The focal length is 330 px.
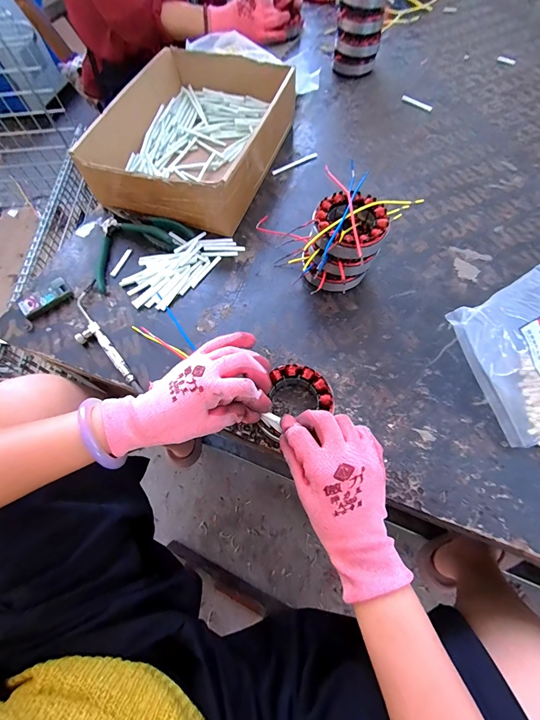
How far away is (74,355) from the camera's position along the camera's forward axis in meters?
0.426

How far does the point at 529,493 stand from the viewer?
0.330 meters

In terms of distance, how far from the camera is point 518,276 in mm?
444

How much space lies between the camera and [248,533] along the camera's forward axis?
0.835 m

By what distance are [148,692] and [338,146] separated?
0.778 meters

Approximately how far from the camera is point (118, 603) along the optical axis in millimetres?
355

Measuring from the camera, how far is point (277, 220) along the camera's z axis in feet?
1.683

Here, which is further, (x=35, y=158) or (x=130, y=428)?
(x=35, y=158)

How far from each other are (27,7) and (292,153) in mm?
943

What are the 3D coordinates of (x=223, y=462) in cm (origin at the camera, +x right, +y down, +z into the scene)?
(-12.9, 28.4, 90.9)

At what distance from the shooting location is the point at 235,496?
34.31 inches

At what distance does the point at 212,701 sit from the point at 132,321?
0.423 metres

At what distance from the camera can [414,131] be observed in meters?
0.593

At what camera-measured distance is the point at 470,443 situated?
0.354m

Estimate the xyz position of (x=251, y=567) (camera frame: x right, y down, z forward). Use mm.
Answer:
(-45, 511, 804)

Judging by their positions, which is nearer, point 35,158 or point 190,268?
point 190,268

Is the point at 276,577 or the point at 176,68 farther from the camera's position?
the point at 276,577

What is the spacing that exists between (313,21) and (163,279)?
830 millimetres

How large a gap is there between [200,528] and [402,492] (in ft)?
2.188

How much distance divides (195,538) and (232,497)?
5.17 inches

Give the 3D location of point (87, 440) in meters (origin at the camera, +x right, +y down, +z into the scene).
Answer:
(-0.161, 0.071, 0.289)

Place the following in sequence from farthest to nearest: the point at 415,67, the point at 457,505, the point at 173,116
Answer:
the point at 415,67
the point at 173,116
the point at 457,505

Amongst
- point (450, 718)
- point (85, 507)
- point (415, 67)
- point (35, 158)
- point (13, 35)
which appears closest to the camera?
point (450, 718)
